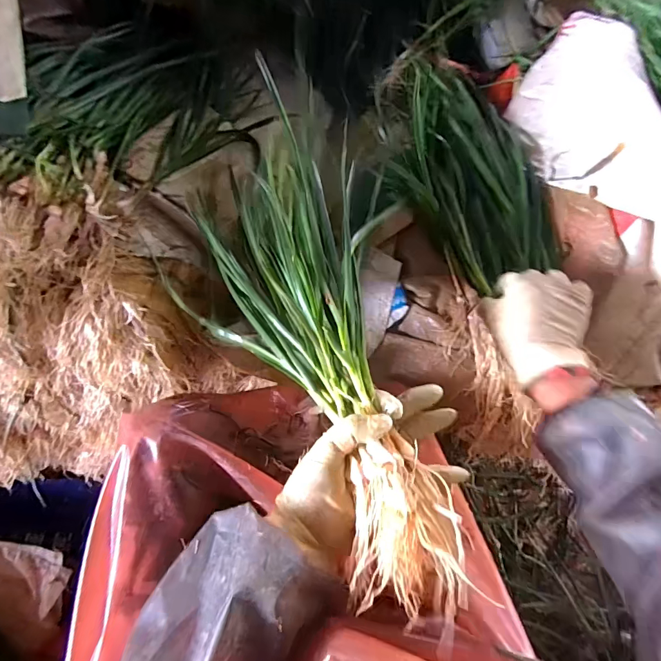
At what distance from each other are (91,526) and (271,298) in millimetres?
263

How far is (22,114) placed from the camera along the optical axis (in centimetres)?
47.7

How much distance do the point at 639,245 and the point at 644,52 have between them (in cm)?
23.1

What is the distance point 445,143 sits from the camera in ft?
1.81

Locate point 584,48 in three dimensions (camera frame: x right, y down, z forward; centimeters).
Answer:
(31.9, -35.3, 52.7)

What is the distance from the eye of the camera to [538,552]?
723 mm

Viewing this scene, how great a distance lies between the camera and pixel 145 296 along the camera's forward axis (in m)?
0.45

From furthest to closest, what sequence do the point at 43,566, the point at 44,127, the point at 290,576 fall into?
the point at 43,566, the point at 44,127, the point at 290,576

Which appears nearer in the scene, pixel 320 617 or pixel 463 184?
pixel 320 617

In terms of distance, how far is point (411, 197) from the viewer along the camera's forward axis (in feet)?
1.81

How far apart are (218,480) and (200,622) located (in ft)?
0.39

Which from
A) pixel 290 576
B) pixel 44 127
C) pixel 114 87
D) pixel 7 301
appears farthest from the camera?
pixel 114 87

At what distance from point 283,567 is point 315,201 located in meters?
0.34

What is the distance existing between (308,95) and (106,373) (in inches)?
22.69

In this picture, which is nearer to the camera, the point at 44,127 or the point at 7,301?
the point at 7,301

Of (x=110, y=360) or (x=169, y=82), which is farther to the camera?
(x=169, y=82)

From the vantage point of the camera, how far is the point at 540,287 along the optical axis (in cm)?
39.0

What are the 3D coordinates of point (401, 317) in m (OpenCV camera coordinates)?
(0.093, -0.017, 0.551)

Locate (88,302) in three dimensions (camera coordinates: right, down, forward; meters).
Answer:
(-0.253, -0.029, 0.440)

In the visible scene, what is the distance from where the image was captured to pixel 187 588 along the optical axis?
303 millimetres

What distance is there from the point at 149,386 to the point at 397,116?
56.2cm

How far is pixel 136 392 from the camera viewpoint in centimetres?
47.2

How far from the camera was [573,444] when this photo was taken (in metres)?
0.32
